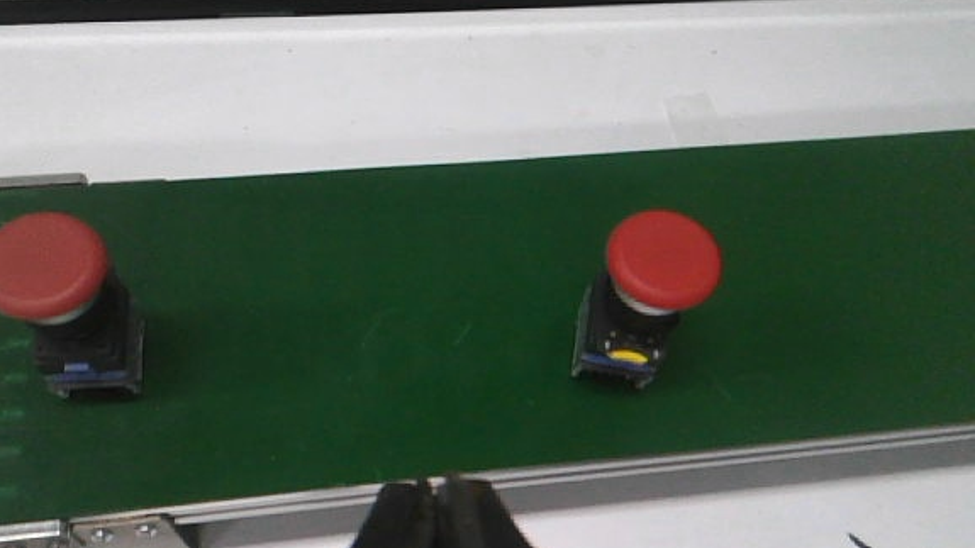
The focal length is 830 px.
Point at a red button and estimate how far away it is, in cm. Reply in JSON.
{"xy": [663, 257], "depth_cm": 25.8}
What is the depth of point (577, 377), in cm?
33.2
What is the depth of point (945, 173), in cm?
39.1
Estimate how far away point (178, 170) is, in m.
0.447
